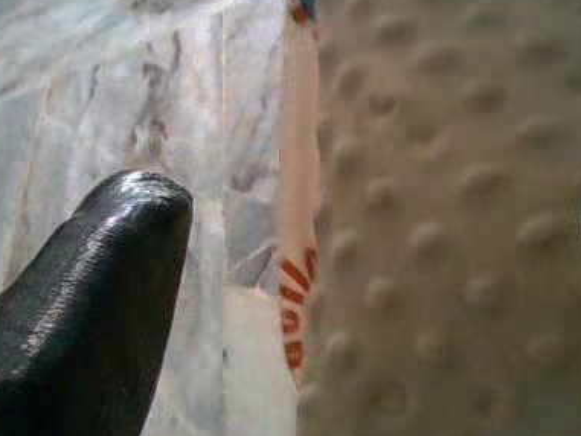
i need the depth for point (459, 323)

126 millimetres

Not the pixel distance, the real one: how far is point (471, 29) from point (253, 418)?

540 millimetres

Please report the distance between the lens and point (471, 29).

151 millimetres

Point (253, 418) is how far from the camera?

627 millimetres

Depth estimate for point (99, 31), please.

1049 millimetres

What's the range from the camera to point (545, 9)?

145 millimetres

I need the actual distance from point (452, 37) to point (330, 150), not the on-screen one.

42 millimetres

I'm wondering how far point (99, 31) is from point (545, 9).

1013 millimetres

